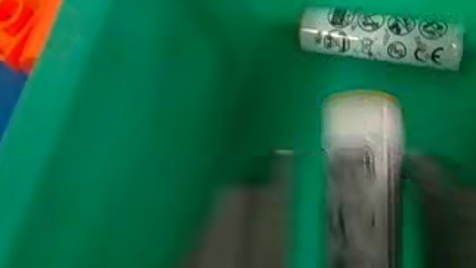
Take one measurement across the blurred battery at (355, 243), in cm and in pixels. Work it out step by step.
Physical span ≈ 1.1 cm
Edges: (328, 243), (396, 244)
Span in the image = √((396 - 328)² + (244 - 243)²) = 68 px
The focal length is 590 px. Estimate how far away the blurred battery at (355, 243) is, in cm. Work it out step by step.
Depth = focal length × physical span / span in the image = 590 × 1.1 / 68 = 9.5 cm
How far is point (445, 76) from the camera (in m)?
0.183
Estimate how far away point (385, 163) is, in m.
0.103
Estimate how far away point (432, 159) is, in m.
0.098
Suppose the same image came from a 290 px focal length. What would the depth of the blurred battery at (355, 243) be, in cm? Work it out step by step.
Depth = focal length × physical span / span in the image = 290 × 1.1 / 68 = 4.7 cm
